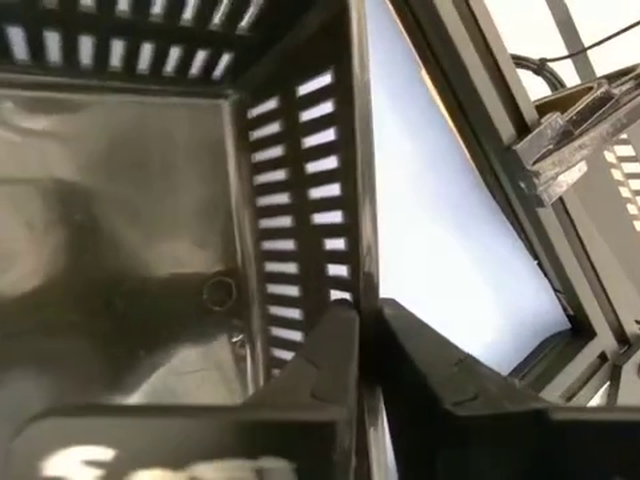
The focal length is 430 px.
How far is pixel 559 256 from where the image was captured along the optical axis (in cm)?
16.3

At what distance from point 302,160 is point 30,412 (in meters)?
0.122

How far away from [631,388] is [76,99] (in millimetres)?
238

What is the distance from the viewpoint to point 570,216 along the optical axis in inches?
6.48

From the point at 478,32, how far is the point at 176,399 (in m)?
0.169

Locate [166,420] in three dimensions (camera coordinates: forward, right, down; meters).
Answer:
(0.035, -0.013, 0.015)

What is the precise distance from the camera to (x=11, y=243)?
13.9 cm

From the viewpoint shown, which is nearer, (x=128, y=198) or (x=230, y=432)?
(x=230, y=432)

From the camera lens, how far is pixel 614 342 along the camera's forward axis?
17.7cm

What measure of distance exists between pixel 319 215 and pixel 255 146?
47 mm

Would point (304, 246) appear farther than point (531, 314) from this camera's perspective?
No

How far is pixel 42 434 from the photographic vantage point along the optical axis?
0.036 m

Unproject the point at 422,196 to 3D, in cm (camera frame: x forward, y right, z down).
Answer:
(15.9, 3.8, -1.6)

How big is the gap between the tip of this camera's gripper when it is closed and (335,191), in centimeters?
3.4

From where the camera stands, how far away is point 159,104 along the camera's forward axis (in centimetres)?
15.4

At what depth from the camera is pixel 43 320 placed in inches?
5.63

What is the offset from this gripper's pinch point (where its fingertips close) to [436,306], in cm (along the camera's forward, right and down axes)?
(5.3, 3.3, 0.6)

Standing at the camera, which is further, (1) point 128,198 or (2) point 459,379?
(1) point 128,198

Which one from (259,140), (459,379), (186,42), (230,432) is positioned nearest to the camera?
(230,432)

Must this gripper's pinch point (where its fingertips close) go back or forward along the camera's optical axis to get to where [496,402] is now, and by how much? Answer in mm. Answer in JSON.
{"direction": "back", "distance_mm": 50}

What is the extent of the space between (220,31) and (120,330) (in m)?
0.104

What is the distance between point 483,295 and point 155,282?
124 millimetres

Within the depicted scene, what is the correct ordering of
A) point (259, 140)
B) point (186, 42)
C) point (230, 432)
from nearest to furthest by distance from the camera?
1. point (230, 432)
2. point (186, 42)
3. point (259, 140)

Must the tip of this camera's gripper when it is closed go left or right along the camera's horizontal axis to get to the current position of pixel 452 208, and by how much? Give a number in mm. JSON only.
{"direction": "right", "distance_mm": 39}

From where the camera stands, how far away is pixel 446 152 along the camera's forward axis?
0.162 m

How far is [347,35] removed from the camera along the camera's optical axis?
4.17 inches

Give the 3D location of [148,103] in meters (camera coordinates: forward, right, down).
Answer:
(0.152, -0.060, -0.048)
